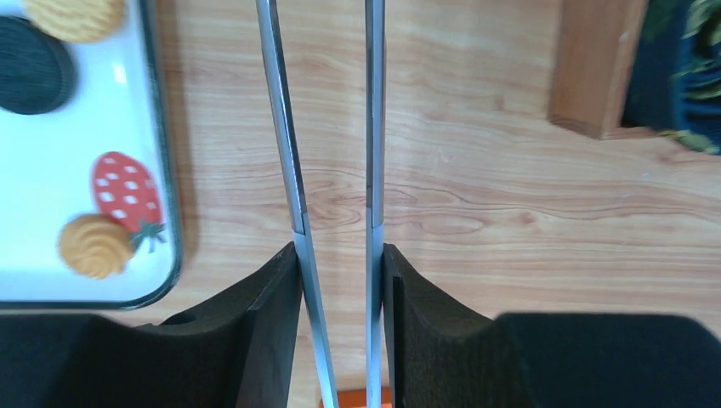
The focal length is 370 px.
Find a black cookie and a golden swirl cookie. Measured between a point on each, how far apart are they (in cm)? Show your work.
Black cookie: at (38, 74), depth ≈ 18.3 cm
Golden swirl cookie: at (93, 244), depth ≈ 21.7 cm
Gap across the image ≈ 9.0 cm
Depth gap = 21.7 - 18.3 = 3.4 cm
Total distance = √(gap across the image² + depth gap²) = √(9.0² + 3.4²) = 9.6 cm
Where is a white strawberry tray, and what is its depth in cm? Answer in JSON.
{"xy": [86, 165], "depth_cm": 20.8}
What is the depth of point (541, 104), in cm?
22.0
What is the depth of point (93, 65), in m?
0.19
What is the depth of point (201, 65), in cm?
19.7
